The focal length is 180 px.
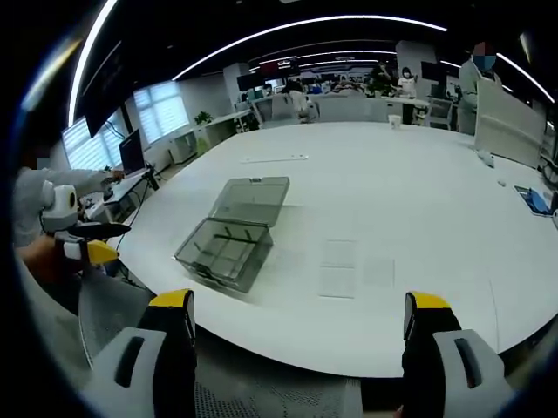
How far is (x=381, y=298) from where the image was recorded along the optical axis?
217 mm

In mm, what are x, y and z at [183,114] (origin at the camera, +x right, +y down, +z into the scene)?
(-3033, -2699, 3862)

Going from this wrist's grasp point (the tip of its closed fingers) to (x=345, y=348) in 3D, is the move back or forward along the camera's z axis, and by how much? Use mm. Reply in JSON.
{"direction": "forward", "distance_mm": 46}

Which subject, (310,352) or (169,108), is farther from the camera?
(169,108)

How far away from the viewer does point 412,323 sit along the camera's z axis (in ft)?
0.202

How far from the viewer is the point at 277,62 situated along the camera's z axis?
222.2cm

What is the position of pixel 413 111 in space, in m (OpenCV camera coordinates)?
(1.960, -1.646, 2.199)

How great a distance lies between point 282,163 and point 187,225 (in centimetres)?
38.7

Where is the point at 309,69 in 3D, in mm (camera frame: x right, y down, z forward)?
(437, -4093, 4067)

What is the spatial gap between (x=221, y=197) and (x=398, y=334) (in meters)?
0.436

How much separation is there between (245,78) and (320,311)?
4333 mm

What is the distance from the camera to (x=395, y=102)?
228.6 centimetres

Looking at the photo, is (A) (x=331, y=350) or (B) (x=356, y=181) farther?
(B) (x=356, y=181)

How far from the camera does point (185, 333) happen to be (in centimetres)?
6.0

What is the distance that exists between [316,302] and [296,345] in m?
0.069

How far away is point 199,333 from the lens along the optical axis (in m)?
0.215

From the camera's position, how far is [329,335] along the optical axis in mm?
193

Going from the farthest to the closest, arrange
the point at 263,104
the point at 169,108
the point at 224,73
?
the point at 224,73 → the point at 169,108 → the point at 263,104

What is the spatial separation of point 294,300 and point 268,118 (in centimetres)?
198.3

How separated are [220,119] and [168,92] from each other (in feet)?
6.698

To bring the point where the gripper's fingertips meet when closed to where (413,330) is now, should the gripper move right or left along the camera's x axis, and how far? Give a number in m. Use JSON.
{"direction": "right", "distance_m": 0.043}

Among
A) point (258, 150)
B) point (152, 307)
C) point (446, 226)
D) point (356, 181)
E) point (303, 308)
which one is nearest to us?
point (152, 307)

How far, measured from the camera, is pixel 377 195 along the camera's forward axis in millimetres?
401

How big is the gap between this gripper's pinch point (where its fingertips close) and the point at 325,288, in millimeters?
141

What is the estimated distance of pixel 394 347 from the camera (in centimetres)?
15.6

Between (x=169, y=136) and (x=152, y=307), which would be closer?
(x=152, y=307)

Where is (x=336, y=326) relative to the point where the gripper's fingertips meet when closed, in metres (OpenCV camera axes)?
(0.044, 0.093, 0.074)
